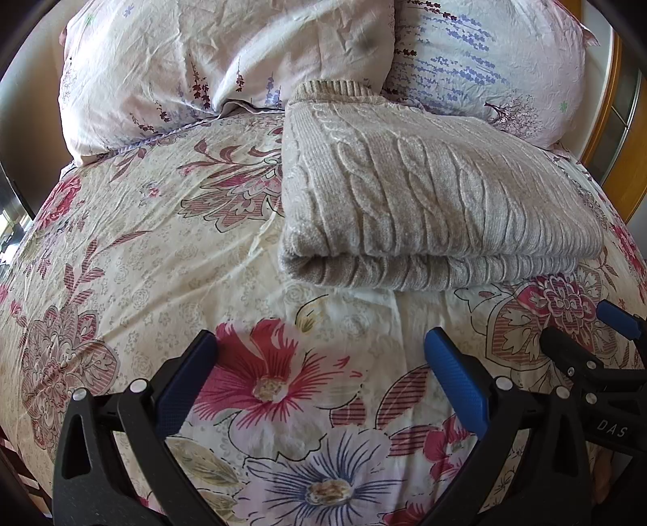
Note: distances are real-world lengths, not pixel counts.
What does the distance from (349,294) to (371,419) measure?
64mm

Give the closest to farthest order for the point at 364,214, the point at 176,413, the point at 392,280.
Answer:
1. the point at 176,413
2. the point at 364,214
3. the point at 392,280

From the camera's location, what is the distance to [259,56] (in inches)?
7.48

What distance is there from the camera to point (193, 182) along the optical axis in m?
0.19

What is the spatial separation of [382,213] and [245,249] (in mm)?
84

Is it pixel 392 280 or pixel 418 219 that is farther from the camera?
pixel 392 280

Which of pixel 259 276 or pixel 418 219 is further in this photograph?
pixel 259 276

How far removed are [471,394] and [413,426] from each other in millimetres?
36

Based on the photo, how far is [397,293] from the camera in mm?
128

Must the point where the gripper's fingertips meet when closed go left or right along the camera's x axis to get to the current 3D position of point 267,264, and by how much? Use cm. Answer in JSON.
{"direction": "left", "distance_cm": 3.0}

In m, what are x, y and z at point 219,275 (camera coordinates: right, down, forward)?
(-0.058, 0.006, 0.132)

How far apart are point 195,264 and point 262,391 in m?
0.08

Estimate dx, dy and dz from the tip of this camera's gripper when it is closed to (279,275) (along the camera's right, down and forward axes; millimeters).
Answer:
(-23, -29, 2)

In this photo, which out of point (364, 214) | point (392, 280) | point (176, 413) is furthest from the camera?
point (392, 280)

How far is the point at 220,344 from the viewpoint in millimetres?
109

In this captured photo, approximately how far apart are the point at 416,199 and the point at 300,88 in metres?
0.22

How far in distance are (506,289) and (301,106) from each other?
20.9 cm

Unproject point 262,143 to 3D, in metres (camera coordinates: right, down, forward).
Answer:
(-0.061, -0.125, 0.228)

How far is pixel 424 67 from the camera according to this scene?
0.766 feet

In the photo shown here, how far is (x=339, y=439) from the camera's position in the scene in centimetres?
8.4

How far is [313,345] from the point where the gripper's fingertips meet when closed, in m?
0.02

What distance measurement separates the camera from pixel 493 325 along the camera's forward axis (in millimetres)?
115

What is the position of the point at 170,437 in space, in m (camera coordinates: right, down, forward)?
(-0.070, 0.080, 0.078)

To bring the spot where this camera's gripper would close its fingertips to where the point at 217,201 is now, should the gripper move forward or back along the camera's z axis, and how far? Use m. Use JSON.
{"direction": "forward", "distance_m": 0.040}

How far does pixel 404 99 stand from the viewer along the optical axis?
0.27 meters

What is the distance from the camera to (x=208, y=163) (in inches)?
8.04
